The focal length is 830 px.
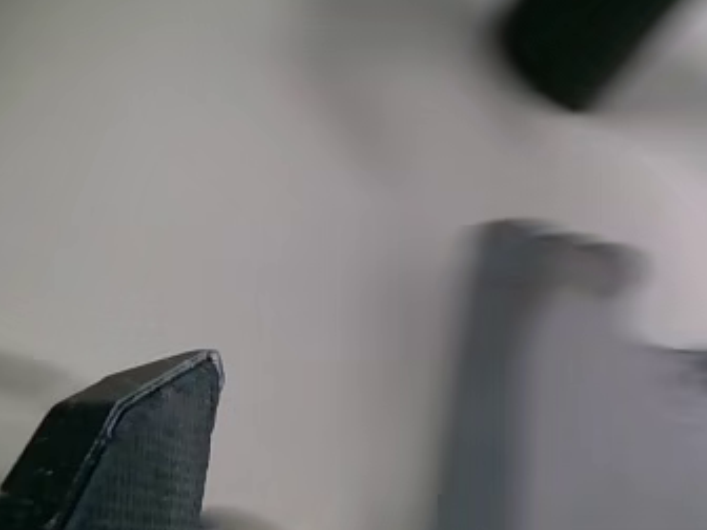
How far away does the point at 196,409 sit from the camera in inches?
3.73

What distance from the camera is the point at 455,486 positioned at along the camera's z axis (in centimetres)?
21.3

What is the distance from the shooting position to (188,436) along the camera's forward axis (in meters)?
0.092

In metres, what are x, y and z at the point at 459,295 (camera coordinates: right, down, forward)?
(0.033, 0.010, 0.256)

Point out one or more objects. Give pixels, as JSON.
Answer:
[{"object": "case", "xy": [670, 518]}]

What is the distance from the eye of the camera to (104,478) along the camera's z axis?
0.070 meters

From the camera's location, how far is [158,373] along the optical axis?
3.45 inches

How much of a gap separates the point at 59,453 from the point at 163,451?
14 millimetres

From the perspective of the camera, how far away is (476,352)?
244 millimetres

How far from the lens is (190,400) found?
9.3cm

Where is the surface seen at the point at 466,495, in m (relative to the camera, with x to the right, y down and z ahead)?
(0.029, 0.060, 0.213)

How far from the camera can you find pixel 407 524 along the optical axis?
0.202 m
